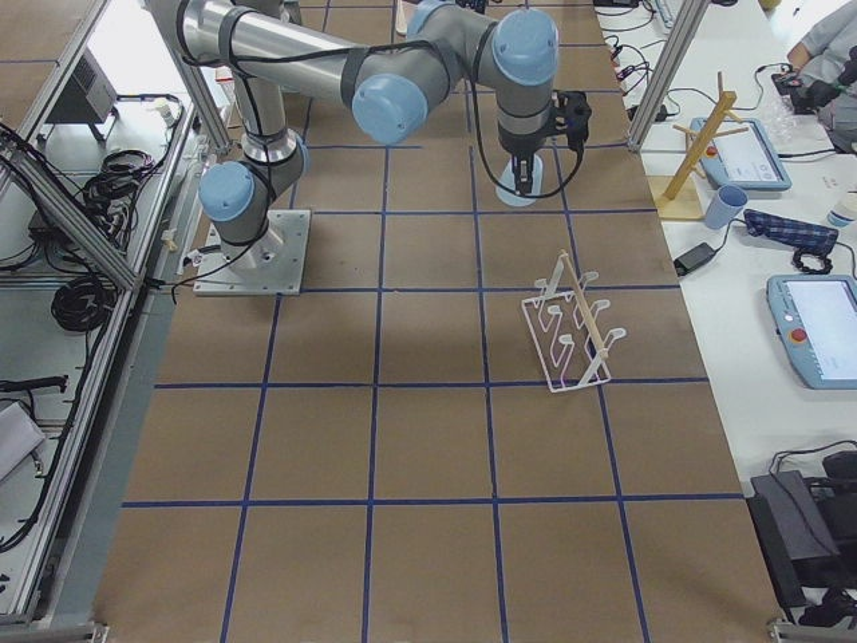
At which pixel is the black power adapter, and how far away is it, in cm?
(683, 263), 128.0 cm
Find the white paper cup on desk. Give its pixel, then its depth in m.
(836, 219), 1.332 m
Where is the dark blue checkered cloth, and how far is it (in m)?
(774, 228), 1.306 m
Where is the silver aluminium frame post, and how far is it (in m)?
(686, 27), 1.101 m
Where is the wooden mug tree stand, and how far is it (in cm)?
(676, 194), 139.4 cm
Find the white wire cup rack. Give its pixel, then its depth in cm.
(563, 320), 113.9 cm
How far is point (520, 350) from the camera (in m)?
1.10
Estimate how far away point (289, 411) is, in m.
1.03
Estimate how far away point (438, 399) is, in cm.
104.8
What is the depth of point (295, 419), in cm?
102.8
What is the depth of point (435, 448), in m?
1.00
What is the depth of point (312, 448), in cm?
99.9
